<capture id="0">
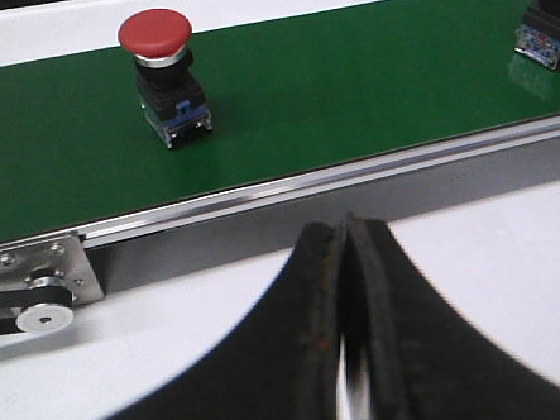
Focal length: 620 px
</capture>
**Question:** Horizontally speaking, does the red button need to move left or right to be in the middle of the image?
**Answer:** Right.

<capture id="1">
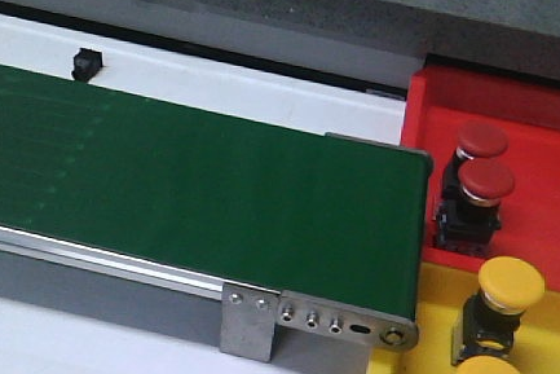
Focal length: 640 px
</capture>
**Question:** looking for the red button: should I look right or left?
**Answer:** Right.

